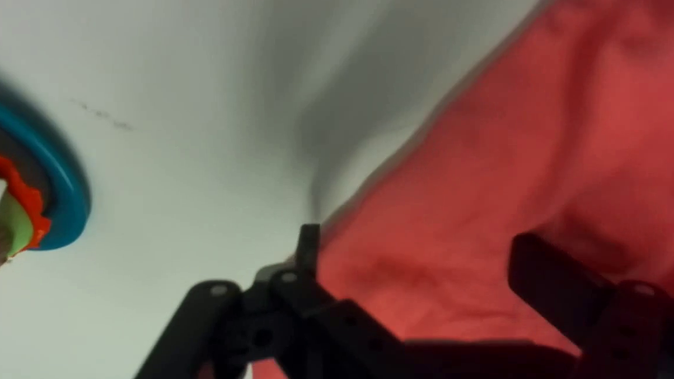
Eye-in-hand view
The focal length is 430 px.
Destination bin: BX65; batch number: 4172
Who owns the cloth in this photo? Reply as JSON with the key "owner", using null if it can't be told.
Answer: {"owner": null}
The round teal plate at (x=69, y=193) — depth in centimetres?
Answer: 17.6
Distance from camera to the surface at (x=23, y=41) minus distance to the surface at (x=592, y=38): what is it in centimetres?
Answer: 3.8
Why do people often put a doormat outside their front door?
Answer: It lets people wipe dirt and water off their shoes before they come inside.
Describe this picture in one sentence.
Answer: A black gripper is positioned over a crumpled red cloth on a white surface, with part of a round blue-teal object holding orange and green items at the left edge.
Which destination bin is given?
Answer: The destination bin is BX65.
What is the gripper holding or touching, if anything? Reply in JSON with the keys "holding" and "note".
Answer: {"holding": null, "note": "The fingers are apart by a red cloth, and it isn't clear whether they touch it."}
